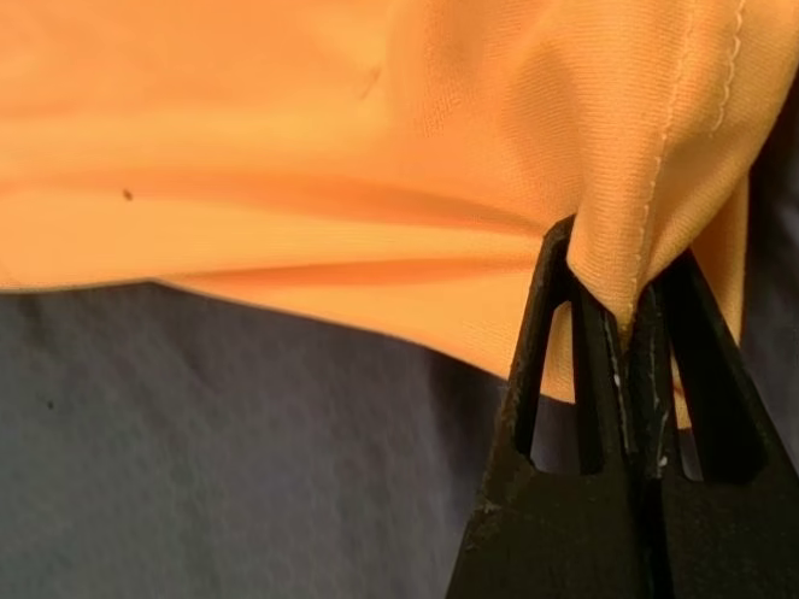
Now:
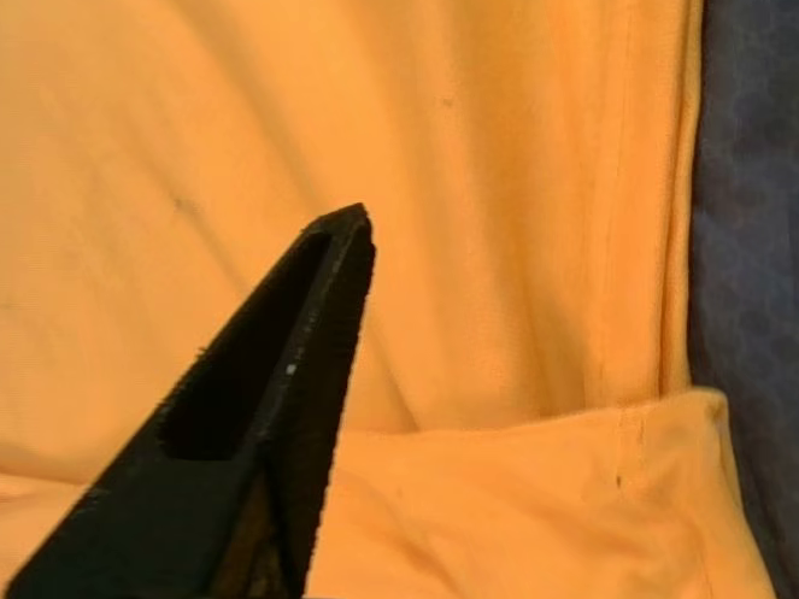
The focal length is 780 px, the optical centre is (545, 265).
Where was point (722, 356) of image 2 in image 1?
out of view
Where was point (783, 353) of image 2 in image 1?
out of view
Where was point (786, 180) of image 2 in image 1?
out of view
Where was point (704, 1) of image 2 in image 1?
out of view
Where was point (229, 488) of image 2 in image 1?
on the gripper
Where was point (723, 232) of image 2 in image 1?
out of view
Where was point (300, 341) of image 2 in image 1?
on the gripper
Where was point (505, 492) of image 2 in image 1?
out of view
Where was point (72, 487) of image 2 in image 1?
out of view
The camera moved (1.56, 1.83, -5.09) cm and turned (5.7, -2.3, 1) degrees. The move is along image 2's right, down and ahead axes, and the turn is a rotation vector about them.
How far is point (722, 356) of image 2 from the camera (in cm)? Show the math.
Match in image 1: out of view, so can't triangulate
Estimated depth ≈ 16.7 cm
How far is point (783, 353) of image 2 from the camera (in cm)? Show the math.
Match in image 1: out of view, so can't triangulate
Estimated depth ≈ 16.3 cm
